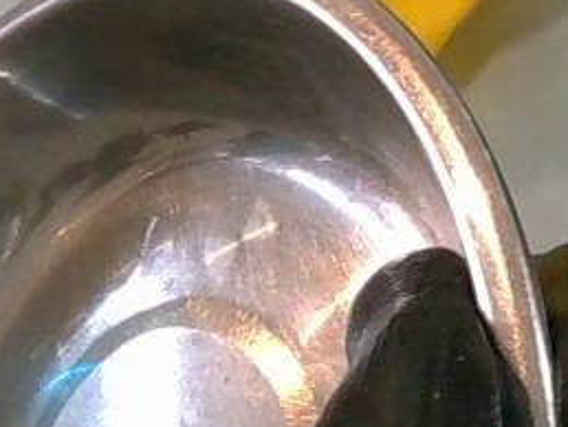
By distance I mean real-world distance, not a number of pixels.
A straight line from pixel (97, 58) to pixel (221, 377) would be 5 cm long.
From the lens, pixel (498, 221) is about 8 cm away.
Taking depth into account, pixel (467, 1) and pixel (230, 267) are 8 cm apart.
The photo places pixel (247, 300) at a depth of 14 cm.
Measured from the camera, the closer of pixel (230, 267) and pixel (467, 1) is pixel (230, 267).
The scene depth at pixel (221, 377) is 14 cm.
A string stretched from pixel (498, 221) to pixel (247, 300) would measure 7 cm.
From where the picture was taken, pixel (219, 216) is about 15 cm away.
